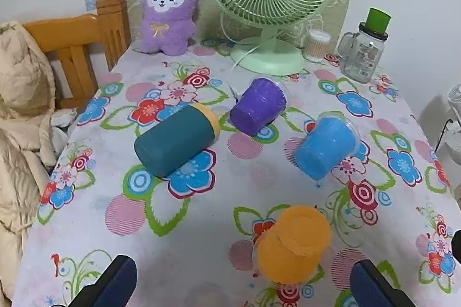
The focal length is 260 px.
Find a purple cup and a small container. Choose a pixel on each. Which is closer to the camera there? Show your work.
Purple cup: pixel (263, 100), depth ~ 36.4 cm
Small container: pixel (333, 140), depth ~ 32.7 cm
Depths: 32.7 < 36.4
Closer: small container
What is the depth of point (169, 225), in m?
0.30
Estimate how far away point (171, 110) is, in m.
0.42
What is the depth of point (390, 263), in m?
0.29
